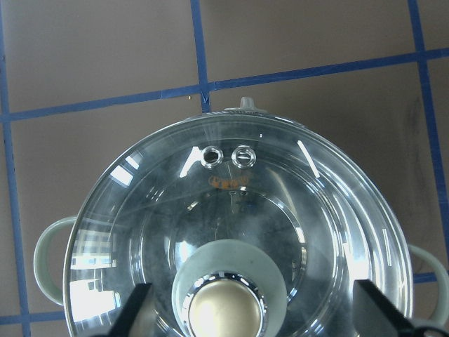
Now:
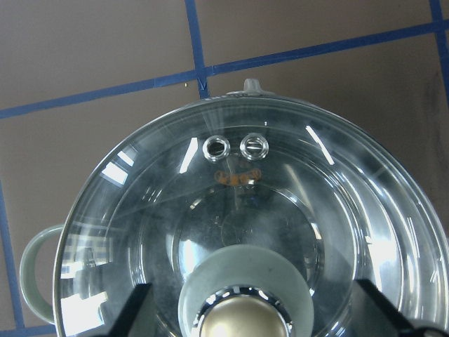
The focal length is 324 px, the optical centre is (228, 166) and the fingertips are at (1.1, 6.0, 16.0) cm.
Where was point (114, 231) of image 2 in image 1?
[118, 227]
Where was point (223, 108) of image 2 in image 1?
[220, 122]
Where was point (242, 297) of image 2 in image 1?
[226, 280]
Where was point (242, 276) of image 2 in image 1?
[227, 264]
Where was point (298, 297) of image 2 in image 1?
[274, 286]
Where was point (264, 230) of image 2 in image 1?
[253, 233]
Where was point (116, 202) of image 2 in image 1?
[121, 201]
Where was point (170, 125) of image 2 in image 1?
[174, 134]
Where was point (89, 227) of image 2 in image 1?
[96, 223]
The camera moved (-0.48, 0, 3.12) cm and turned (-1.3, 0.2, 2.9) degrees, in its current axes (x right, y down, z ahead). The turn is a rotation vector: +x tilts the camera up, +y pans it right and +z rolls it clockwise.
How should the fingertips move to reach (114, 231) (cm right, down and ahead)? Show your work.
Same point in image 1: (118, 227)
Lens distortion: small
Without the rotation = (118, 227) rotated by (1.3, -0.2, -2.9) degrees = (120, 225)
Shift in x = 120 - 114 = 6 px, too small to triangulate
Depth by eye ≈ 21.8 cm
Right of the camera = (x - centre x) * depth / focal length = (114 - 228) * 21.8 / 324 = -7.7 cm
Down from the camera = (y - centre y) * depth / focal length = (231 - 166) * 21.8 / 324 = 4.4 cm
Offset = (right, down, depth) - fingertips = (-7.7, 4.4, 21.8) - (1.1, 6.0, 16.0) = (-8.8, -1.6, 5.8) cm
Is that point where the fingertips would close? no
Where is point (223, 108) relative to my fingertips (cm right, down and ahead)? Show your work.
Same point in image 1: (220, 122)
Lens distortion: small
Without the rotation = (220, 122) rotated by (1.3, -0.2, -2.9) degrees = (216, 115)
Shift in x = 216 - 223 = -7 px, too small to triangulate
Depth by eye ≈ 20.1 cm
Right of the camera = (x - centre x) * depth / focal length = (223 - 228) * 20.1 / 324 = -0.3 cm
Down from the camera = (y - centre y) * depth / focal length = (108 - 166) * 20.1 / 324 = -3.6 cm
Offset = (right, down, depth) - fingertips = (-0.3, -3.6, 20.1) - (1.1, 6.0, 16.0) = (-1.4, -9.6, 4.1) cm
Is that point where the fingertips would close? no
